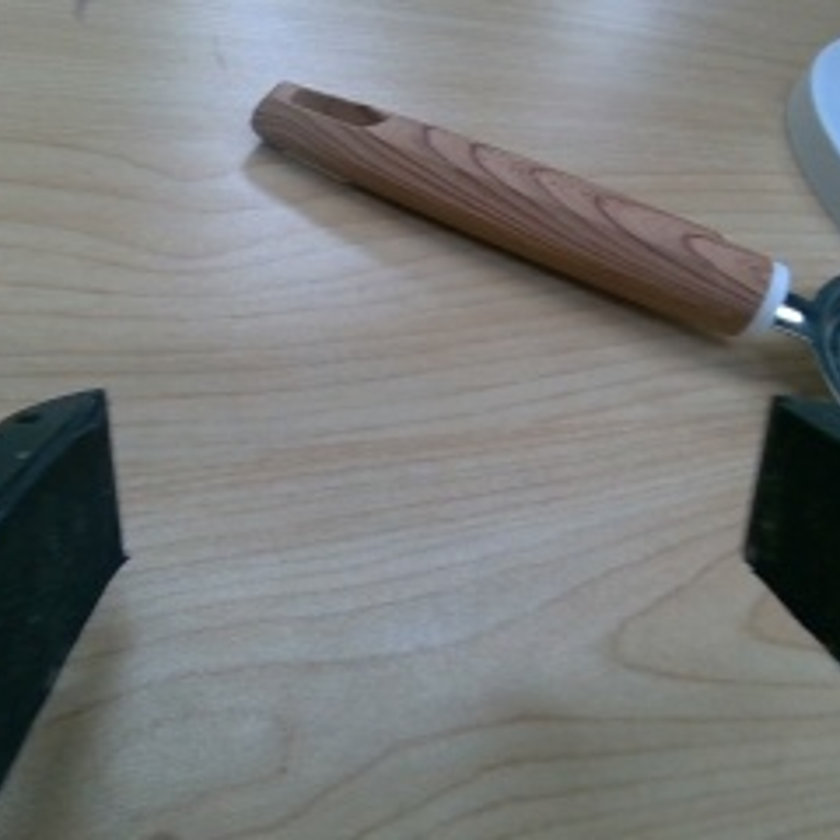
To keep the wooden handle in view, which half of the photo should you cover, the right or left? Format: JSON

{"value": "left"}

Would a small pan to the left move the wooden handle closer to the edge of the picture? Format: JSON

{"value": "yes"}

